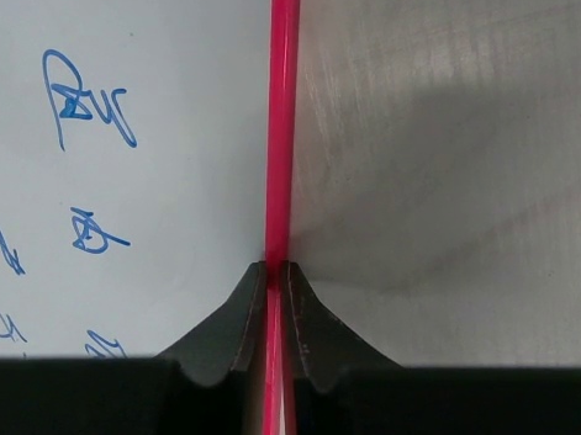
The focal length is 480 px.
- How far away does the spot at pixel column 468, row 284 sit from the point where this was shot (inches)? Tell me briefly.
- Its depth is about 5.2 inches.
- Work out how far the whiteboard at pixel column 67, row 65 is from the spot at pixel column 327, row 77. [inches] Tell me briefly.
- Around 4.0 inches.
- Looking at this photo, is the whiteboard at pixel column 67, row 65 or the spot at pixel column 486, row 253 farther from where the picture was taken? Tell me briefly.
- It's the whiteboard at pixel column 67, row 65.
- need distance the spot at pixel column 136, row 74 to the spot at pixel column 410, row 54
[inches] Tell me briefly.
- That's roughly 3.6 inches.
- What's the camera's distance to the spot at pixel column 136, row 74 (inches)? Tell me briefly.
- That's 6.2 inches.
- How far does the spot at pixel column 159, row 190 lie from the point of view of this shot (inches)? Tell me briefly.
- The spot at pixel column 159, row 190 sits about 6.7 inches away.
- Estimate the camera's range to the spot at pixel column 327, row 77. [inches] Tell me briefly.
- Roughly 5.0 inches.
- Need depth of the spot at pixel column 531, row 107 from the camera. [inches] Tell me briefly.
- Depth: 4.4 inches.
